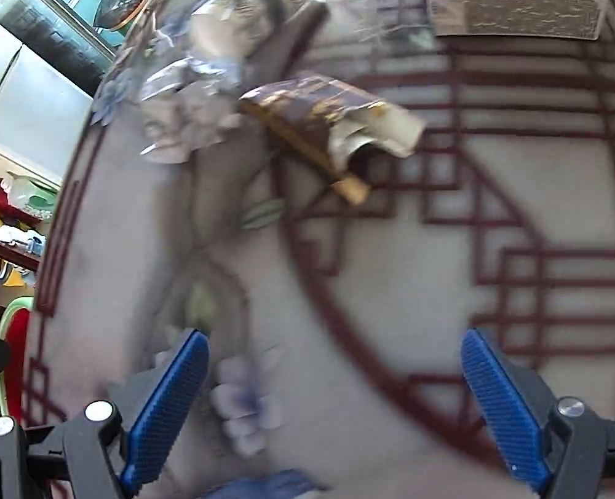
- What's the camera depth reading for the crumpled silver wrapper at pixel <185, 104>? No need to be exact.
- 20 cm
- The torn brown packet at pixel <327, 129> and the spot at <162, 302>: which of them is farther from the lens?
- The spot at <162, 302>
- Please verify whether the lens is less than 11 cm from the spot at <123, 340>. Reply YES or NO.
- NO
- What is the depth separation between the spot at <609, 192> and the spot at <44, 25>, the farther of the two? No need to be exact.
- 104 cm
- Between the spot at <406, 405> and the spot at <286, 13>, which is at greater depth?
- The spot at <286, 13>
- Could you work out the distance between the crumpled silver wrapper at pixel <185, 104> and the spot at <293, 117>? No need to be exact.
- 7 cm
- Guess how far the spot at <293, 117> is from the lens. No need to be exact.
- 18 cm
